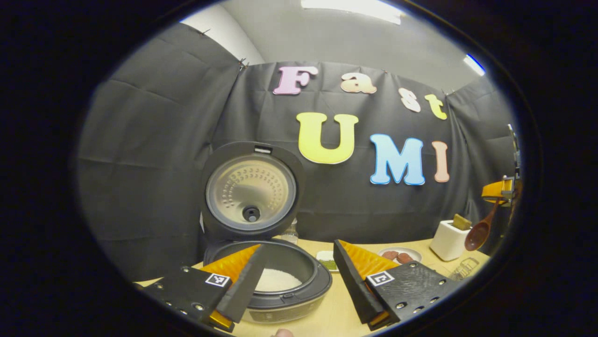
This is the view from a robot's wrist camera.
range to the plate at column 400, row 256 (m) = 0.417
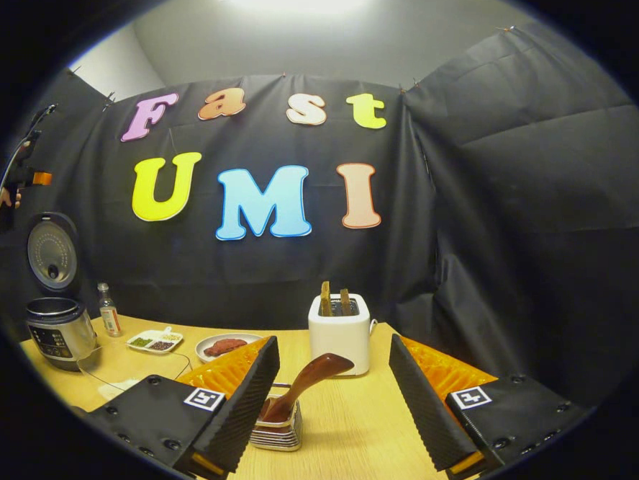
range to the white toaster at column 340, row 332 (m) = 0.389
